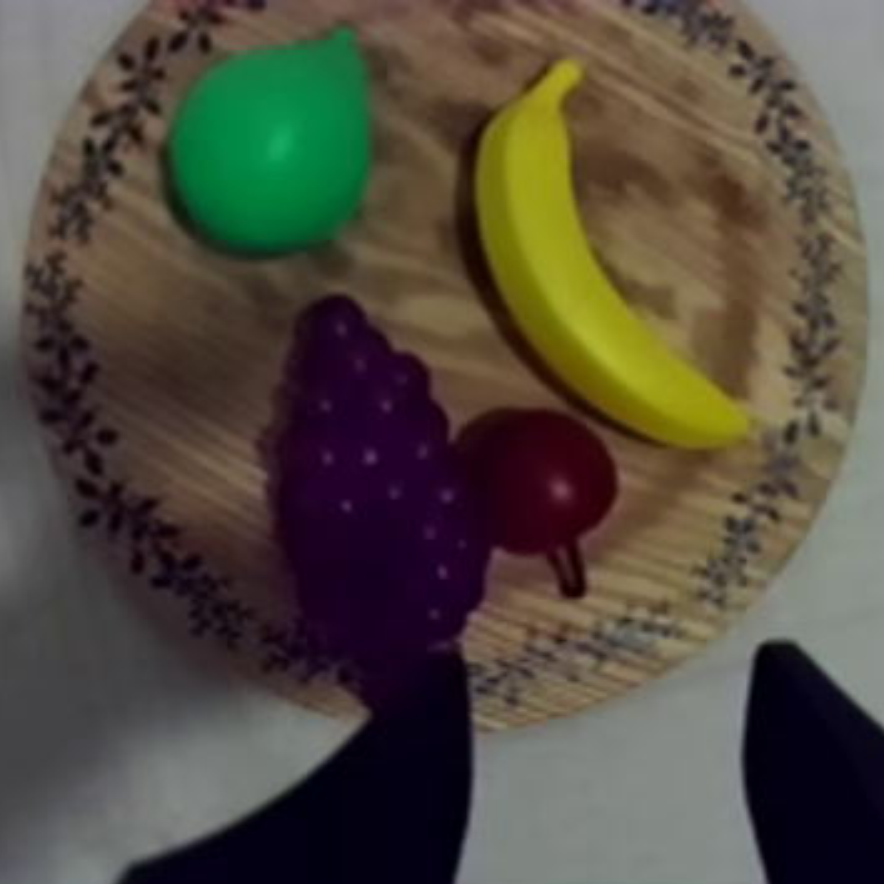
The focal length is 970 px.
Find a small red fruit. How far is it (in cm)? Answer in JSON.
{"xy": [538, 480], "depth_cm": 31.6}
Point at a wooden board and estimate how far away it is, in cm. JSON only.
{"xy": [415, 283], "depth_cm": 34.4}
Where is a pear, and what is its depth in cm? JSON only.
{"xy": [270, 153], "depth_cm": 27.2}
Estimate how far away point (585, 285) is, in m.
0.322
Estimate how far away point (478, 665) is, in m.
0.347
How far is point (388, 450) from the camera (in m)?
0.300
